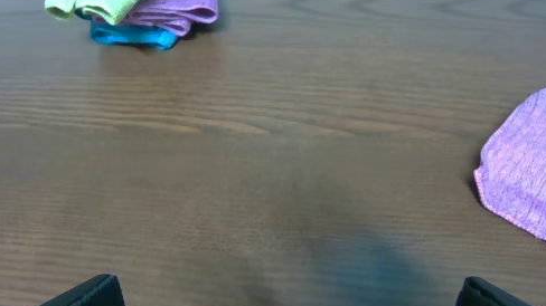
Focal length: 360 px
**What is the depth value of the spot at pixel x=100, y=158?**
30.7 centimetres from the camera.

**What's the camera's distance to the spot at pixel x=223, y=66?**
Looks like 39.3 centimetres.

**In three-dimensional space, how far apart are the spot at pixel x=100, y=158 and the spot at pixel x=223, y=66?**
approx 15.8 centimetres

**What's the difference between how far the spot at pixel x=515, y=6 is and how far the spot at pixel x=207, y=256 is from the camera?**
Close to 22.6 centimetres.

